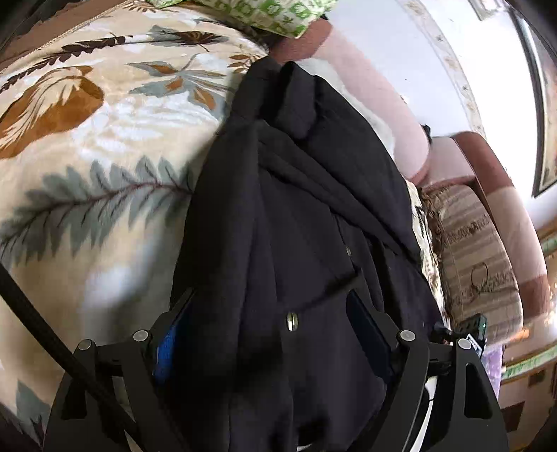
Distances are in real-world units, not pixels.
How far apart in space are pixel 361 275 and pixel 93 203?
0.788ft

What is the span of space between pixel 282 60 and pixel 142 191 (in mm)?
535

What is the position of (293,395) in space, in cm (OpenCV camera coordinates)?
(1.0, 10.8, 10.9)

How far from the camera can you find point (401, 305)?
0.265 m

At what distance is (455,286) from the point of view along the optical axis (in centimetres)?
61.7

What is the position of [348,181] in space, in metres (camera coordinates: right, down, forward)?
(0.085, -0.054, 0.251)

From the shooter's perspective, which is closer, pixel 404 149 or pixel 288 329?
pixel 288 329

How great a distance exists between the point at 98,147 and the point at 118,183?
0.132ft

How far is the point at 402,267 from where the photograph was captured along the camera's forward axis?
352 millimetres

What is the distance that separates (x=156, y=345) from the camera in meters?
0.062

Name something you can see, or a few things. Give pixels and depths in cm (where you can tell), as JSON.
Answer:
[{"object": "striped cushion", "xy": [479, 258]}, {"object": "large black garment", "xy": [295, 194], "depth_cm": 22.4}]

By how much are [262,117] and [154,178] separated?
13.3cm

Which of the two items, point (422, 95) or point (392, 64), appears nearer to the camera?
point (392, 64)

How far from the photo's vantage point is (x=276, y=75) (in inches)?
9.56

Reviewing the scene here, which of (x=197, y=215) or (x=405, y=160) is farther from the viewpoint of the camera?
(x=405, y=160)

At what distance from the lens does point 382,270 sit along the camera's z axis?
0.301 metres

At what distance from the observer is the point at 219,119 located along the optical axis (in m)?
0.223

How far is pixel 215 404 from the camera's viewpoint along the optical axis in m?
0.064
